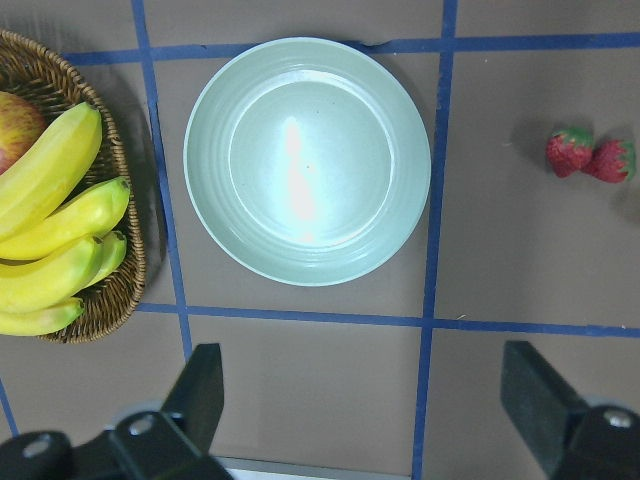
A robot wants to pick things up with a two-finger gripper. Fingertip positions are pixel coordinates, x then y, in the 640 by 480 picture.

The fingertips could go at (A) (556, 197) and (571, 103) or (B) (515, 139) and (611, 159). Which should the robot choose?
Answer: A

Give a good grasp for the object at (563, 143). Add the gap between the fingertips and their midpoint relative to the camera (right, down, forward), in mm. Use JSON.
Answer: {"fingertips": [[544, 199], [584, 99]], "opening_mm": 78, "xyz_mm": [178, -66, 354]}

